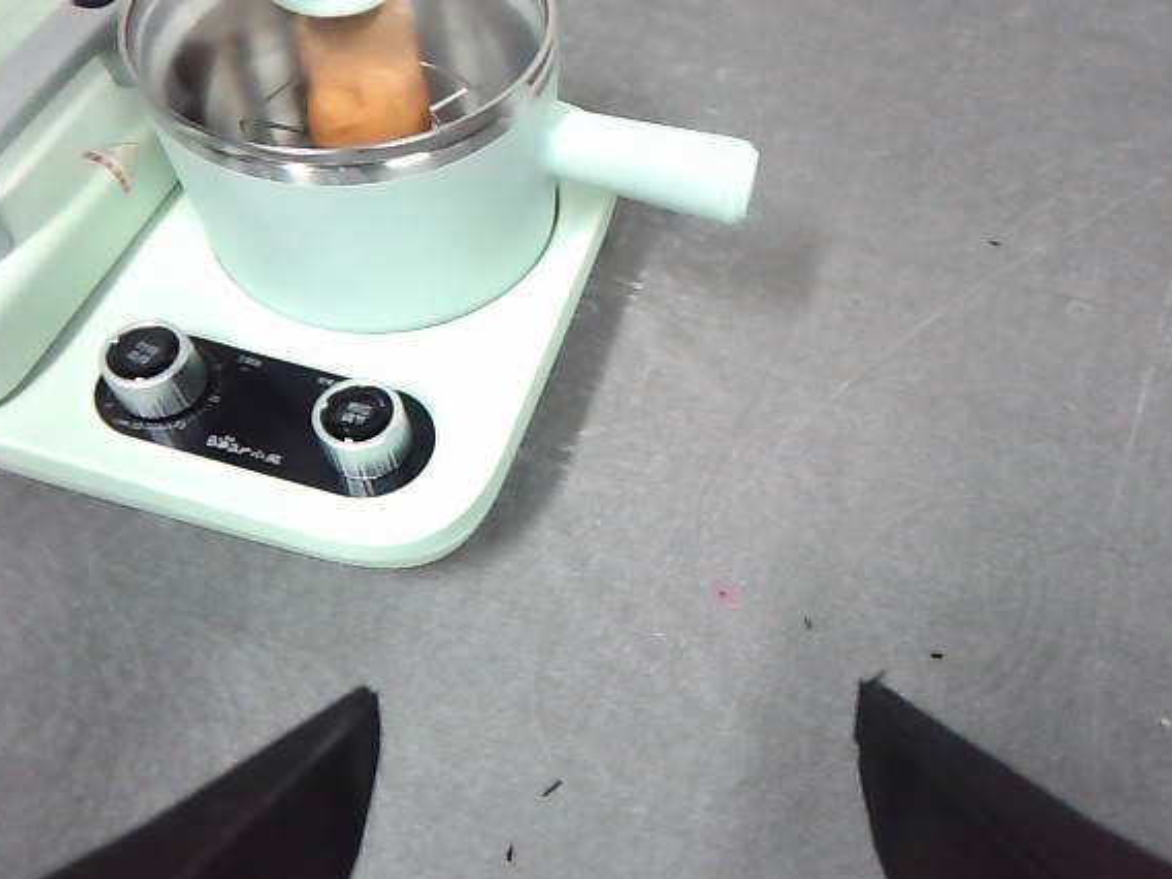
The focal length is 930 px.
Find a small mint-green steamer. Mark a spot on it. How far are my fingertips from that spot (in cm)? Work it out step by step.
Where the fingertips would meet: at (624, 715), depth ≈ 12.3 cm
Small mint-green steamer: at (397, 236), depth ≈ 34.1 cm
Forward = object depth − fingertip depth = 34.1 − 12.3 = 21.8 cm
Right of the fingertips ≈ -8.2 cm
Down from the fingertips ≈ -12.3 cm
Distance = √(forward² + right² + down²) = √(21.8² + (-8.2)² + (-12.3)²) = 26.3 cm
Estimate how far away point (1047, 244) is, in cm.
50.6
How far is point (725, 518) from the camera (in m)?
0.412
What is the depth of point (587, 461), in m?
0.425
